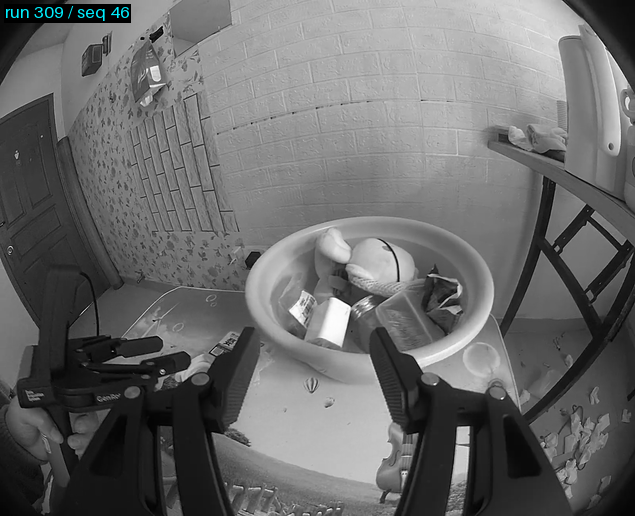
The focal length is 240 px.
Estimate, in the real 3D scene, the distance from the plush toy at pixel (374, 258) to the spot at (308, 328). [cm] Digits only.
9.8
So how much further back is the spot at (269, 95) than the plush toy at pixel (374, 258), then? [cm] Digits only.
35.6
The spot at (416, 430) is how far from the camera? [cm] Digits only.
6.1
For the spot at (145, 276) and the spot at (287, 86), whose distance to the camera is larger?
spot at (145, 276)
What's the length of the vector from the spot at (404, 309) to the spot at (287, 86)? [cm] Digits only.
70.5
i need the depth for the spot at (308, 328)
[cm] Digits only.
22.9
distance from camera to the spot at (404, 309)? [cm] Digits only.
19.8
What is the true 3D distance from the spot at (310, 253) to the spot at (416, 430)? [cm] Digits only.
28.7
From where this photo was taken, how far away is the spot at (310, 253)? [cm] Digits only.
33.6
